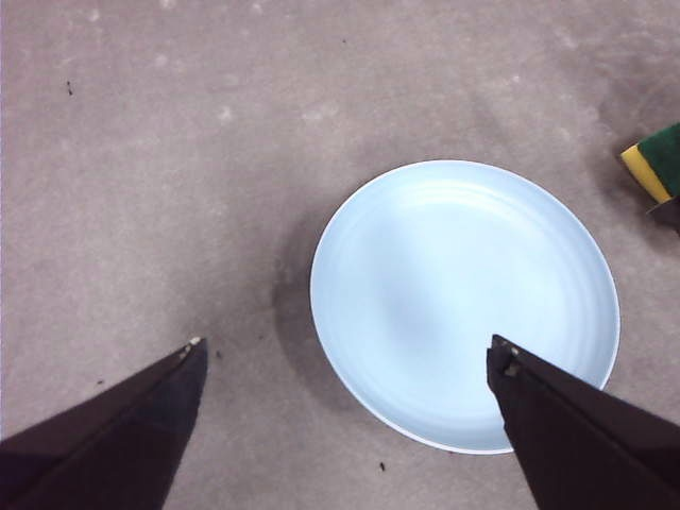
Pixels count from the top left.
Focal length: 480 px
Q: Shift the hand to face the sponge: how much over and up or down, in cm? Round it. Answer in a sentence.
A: Lining the jaws up with the sponge requires a translation of 24 centimetres to the right and 1 centimetre up.
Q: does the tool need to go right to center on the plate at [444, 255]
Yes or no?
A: Yes
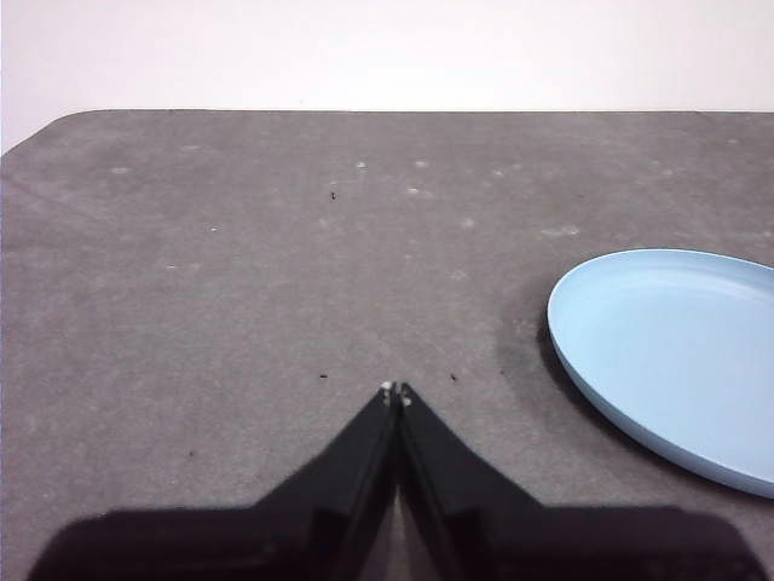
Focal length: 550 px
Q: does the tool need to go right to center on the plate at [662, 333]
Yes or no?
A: Yes
